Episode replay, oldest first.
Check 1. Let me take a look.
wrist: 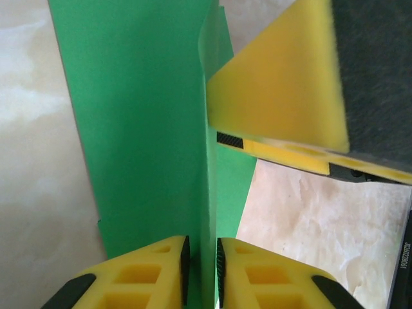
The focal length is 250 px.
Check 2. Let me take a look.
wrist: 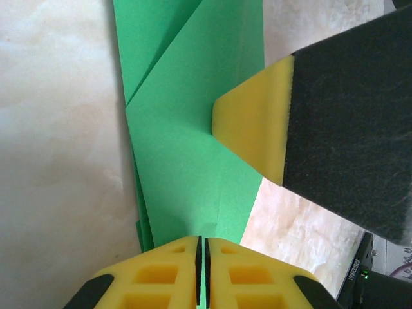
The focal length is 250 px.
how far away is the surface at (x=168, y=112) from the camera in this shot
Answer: It's 9.4cm away.
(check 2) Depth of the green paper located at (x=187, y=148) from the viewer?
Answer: 10.1cm from the camera.
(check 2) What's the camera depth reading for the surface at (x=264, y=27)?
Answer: Somewhere near 14.5cm.
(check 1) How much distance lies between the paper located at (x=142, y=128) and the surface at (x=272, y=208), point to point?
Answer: I'd say 9.6cm.
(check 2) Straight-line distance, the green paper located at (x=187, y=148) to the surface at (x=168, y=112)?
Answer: Roughly 1.6cm.
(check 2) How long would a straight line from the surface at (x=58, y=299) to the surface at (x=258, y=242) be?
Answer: The distance is about 11.3cm.
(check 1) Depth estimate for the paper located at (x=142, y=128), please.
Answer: Around 10.1cm.
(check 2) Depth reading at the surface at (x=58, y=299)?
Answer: Around 7.3cm.
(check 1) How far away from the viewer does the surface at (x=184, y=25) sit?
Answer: About 12.0cm.
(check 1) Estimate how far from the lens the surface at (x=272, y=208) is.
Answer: Its depth is about 15.5cm.
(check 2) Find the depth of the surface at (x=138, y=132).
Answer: It's roughly 8.7cm from the lens.
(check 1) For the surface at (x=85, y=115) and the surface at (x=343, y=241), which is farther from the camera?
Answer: It's the surface at (x=343, y=241).
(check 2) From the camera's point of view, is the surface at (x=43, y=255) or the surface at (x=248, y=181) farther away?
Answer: That's the surface at (x=248, y=181).
